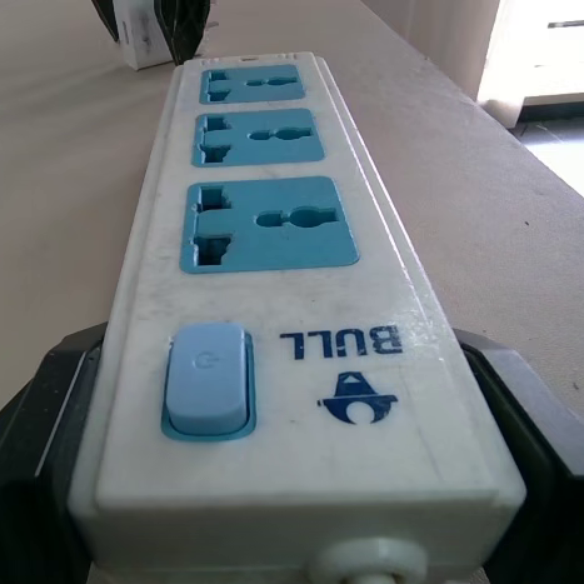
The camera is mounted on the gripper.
1. How wide must the gripper open to fit around the pale blue switch?
0.010 metres.
2. What's the depth to the pale blue switch?
0.063 metres.
